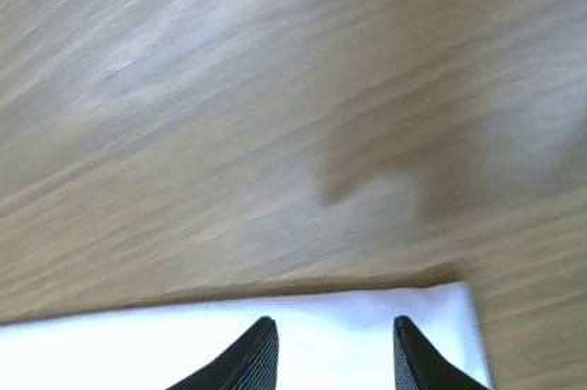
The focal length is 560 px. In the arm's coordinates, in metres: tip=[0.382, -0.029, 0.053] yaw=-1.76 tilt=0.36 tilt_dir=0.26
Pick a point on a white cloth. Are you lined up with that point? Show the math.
White cloth: pixel (37, 382)
Going straight down, the gripper lands at: (355, 251)
Offset right in the picture ≈ -0.144 m
Offset up in the picture ≈ -0.079 m
Picture right, in the arm's axes = (cos(yaw), sin(yaw)) = (cos(-1.76), sin(-1.76)) = (-0.188, -0.982)
Picture up, in the arm's axes = (-sin(yaw), cos(yaw)) = (0.982, -0.188)
Move = offset right × picture right + offset up × picture up = -0.144 × (-0.188, -0.982) + (-0.079) × (0.982, -0.188) = (-0.051, 0.156) m
Target = tip + move = (0.382, -0.029) + (-0.051, 0.156) = (0.331, 0.127) m
Distance to move = √((-0.051)² + 0.156²) = 0.164 m
Lined up (within 0.02 m)? 0.164 ≥ 0.02, so no
